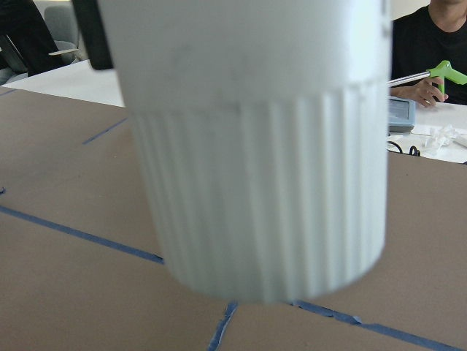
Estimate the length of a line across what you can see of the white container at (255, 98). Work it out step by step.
True span: about 7.6 cm
Edges: (139, 151), (385, 151)
Span in the image = 385 - 139 = 246 px
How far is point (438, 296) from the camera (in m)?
0.361
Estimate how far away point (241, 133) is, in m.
0.085
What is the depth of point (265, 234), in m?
0.094
